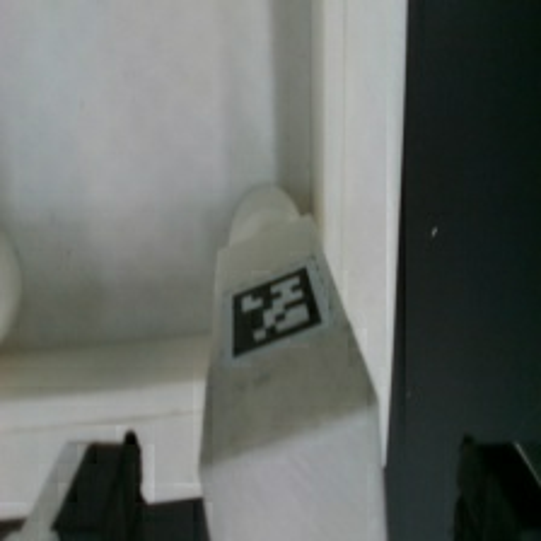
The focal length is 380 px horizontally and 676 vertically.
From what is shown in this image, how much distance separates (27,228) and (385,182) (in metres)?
0.13

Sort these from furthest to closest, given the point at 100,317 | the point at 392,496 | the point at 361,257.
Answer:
the point at 392,496 → the point at 100,317 → the point at 361,257

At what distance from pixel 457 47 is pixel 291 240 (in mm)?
91

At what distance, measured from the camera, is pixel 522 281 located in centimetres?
17.5

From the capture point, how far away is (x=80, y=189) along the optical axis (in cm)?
14.4

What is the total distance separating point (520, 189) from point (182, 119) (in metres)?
0.14

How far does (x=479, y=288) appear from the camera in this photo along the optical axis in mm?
172

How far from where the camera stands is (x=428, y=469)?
7.34 inches

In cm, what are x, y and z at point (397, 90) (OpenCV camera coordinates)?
(4.0, -3.2, 12.4)

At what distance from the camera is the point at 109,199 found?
0.14 meters

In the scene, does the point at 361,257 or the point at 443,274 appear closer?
the point at 361,257

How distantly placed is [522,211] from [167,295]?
15.5cm

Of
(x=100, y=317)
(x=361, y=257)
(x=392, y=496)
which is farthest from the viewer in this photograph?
(x=392, y=496)

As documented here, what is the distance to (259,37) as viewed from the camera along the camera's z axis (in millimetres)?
140

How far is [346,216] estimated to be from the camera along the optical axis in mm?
130

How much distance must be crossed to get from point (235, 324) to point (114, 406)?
0.231ft

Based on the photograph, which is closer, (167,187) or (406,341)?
(167,187)

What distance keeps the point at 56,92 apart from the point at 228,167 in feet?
0.20

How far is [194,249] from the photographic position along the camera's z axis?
0.500 feet

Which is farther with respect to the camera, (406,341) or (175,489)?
(406,341)

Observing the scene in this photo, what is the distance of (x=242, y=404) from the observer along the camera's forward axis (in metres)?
0.07

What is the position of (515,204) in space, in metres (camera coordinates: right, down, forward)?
(0.106, -0.015, 0.168)

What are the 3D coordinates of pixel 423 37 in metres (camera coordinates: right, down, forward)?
(0.058, -0.050, 0.150)
